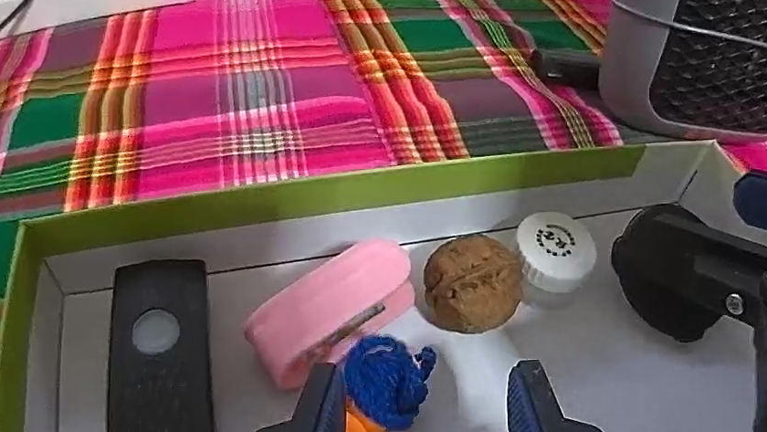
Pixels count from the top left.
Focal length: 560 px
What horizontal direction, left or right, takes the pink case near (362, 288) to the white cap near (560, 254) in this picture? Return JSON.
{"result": "right"}

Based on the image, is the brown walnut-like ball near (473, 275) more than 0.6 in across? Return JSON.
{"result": true}

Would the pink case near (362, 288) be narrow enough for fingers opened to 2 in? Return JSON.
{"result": true}

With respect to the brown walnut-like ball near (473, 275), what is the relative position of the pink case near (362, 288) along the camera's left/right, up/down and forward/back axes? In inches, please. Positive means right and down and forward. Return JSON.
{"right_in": -1.2, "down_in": 0.1, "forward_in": -0.4}

